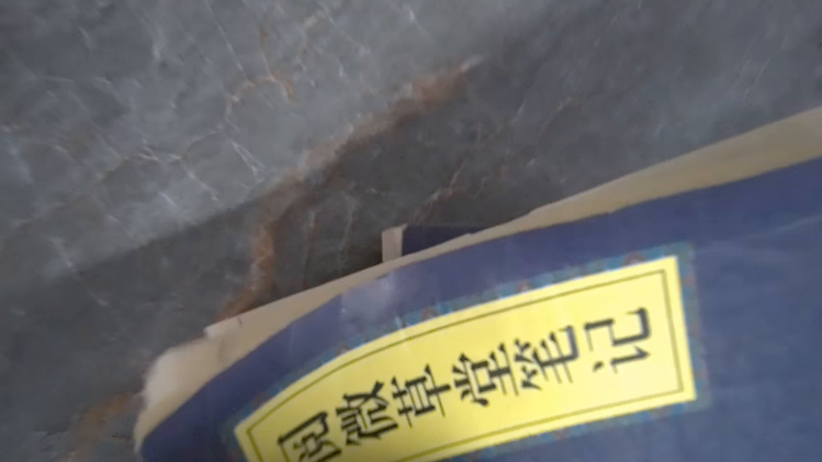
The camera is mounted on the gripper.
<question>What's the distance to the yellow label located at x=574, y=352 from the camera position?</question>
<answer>93 millimetres</answer>
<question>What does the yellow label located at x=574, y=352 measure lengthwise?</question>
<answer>89 millimetres</answer>
